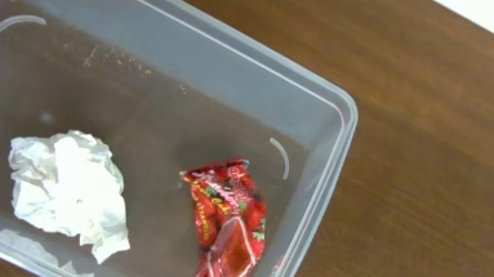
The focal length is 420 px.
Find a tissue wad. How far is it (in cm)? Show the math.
Pixel: (67, 201)
Edge pixels: (13, 204), (121, 193)
Size in the image = √((121 − 13)² + (204 − 193)²) = 109 px
True size ≈ 8.1 cm
Depth = focal length × true size / size in the image = 420 × 8.1 / 109 = 31.2 cm
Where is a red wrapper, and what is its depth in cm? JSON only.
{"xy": [231, 209], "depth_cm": 32.0}
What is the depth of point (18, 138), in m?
0.31
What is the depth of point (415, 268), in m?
0.37
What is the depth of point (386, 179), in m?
0.39
